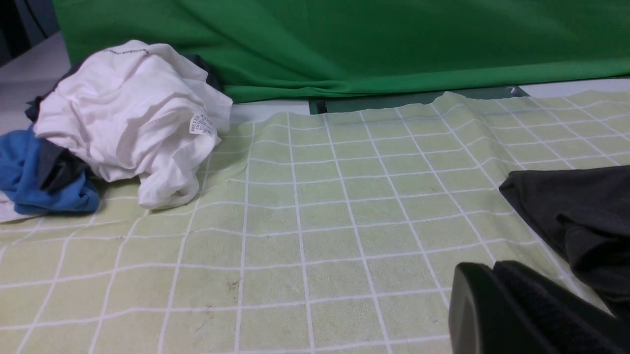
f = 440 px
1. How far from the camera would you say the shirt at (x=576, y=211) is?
Roughly 0.336 meters
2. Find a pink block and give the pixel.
No pink block in view
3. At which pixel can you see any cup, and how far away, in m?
Not in frame
